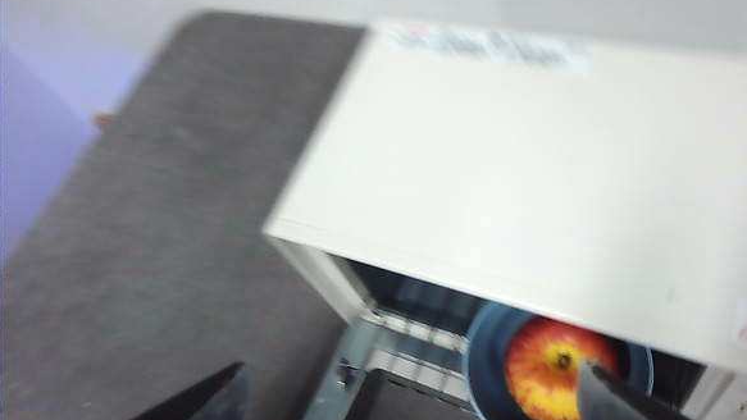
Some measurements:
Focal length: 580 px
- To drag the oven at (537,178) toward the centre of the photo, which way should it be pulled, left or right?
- Left
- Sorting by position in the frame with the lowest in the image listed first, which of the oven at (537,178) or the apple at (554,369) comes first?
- The apple
